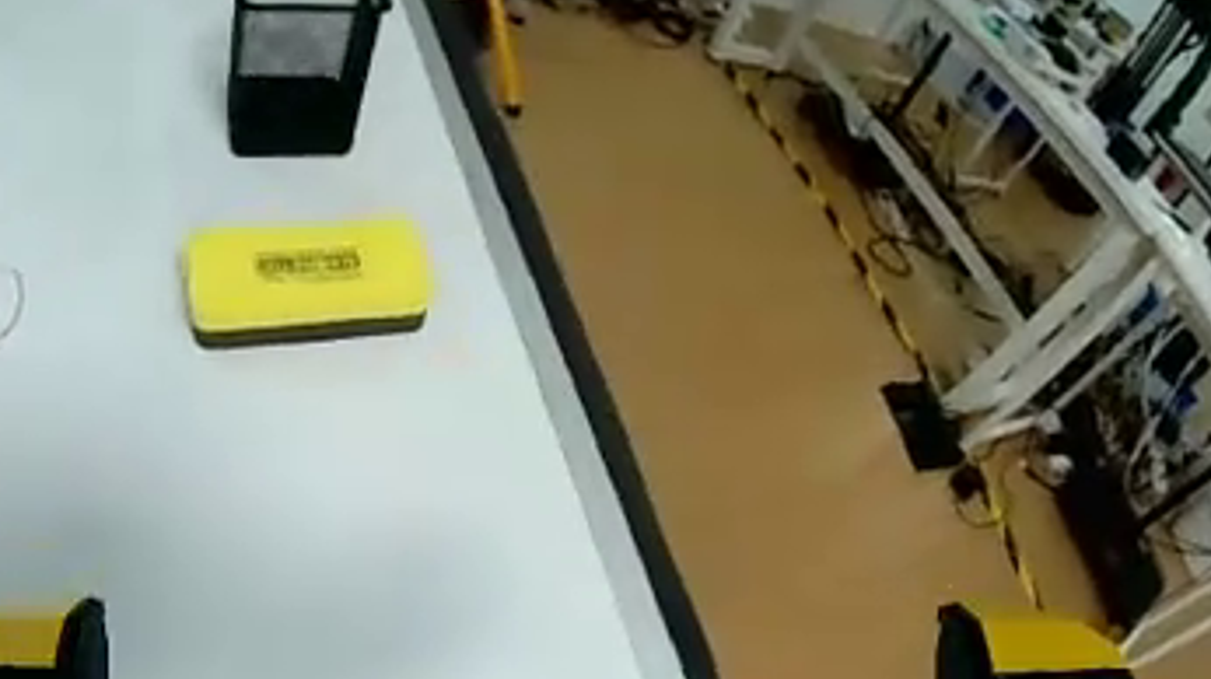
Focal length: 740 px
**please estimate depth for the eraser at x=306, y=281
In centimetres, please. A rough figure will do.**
31 centimetres

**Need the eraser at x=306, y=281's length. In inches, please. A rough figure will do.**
4 inches

